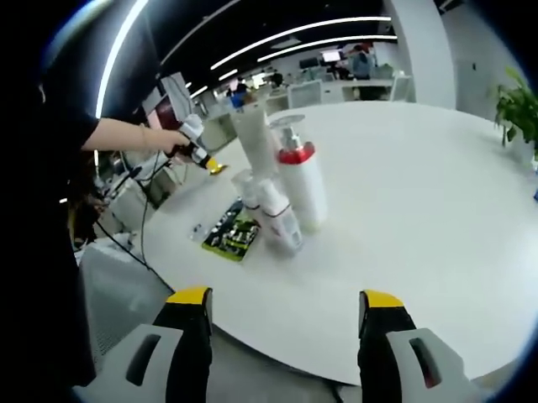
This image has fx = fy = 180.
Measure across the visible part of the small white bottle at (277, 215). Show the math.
Real size ≈ 3.4 cm
Edges: (265, 221), (291, 210)
Size in the image = √((291 - 265)² + (221 - 210)²) = 28 px
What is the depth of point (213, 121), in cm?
319.5
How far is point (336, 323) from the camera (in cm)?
15.5
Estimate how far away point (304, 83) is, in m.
1.496
